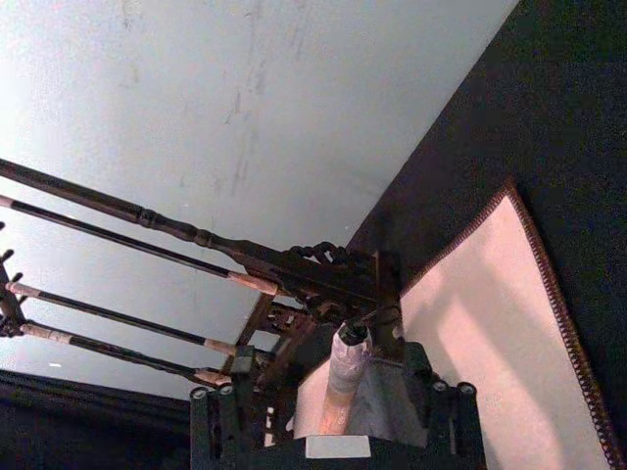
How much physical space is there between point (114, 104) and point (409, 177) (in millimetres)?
307

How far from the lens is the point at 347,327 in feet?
0.468

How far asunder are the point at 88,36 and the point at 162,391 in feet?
2.974

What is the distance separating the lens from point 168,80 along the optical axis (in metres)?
0.365

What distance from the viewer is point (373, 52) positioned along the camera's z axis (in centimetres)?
32.8

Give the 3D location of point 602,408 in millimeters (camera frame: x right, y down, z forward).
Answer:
(104, 62, 137)

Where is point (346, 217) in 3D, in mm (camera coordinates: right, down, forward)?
(43, -22, 477)

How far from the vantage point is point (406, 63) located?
33.2cm

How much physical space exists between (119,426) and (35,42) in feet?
3.108

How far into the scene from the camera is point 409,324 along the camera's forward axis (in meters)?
0.286

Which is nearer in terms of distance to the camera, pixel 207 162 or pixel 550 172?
pixel 550 172

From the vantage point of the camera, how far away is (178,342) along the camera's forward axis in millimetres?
785

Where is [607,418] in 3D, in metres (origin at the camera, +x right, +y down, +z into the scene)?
(0.105, 0.065, 0.136)

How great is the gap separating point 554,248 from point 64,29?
0.414 meters

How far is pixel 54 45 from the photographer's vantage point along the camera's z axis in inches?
13.75

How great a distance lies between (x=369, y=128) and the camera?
1.254 feet

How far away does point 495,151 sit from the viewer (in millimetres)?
255

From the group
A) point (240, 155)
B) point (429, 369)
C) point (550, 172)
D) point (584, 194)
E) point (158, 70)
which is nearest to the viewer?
point (429, 369)

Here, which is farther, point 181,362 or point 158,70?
point 181,362

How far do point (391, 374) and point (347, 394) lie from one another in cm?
6.6

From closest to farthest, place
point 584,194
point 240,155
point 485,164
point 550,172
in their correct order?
point 584,194 → point 550,172 → point 485,164 → point 240,155

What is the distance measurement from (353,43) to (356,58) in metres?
0.013

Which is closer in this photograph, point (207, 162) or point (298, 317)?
point (298, 317)
